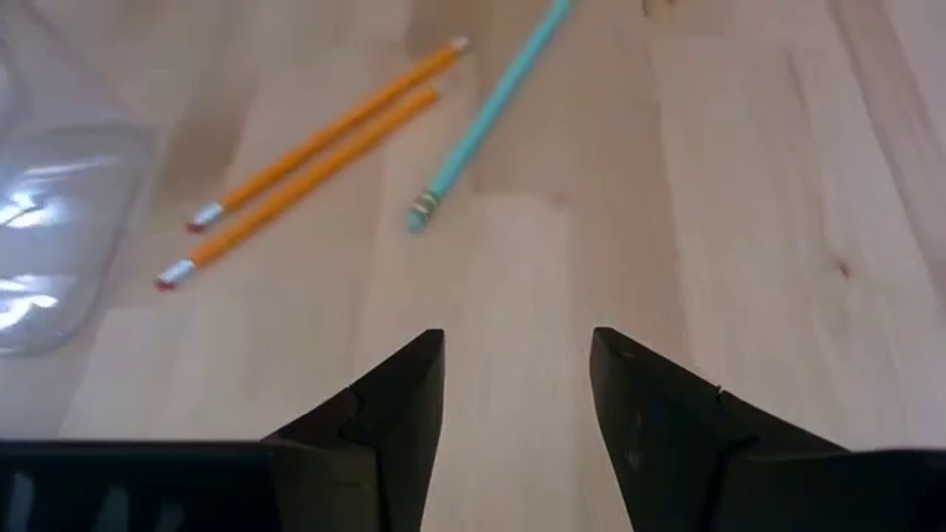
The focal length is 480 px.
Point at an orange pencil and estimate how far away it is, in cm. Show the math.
Position in the image: (445, 56)
Edge pixels: (188, 229), (467, 42)
Apparent size = sqrt((467 - 188)^2 + (229 - 42)^2) = 336 px
Physical size: about 18.6 cm
Depth = focal length * physical size / apparent size = 480 * 18.6 / 336 = 26.6 cm
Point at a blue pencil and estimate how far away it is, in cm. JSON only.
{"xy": [448, 176], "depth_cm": 23.9}
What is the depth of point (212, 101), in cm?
29.5
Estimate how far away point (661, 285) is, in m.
0.202
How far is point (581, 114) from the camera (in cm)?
24.6
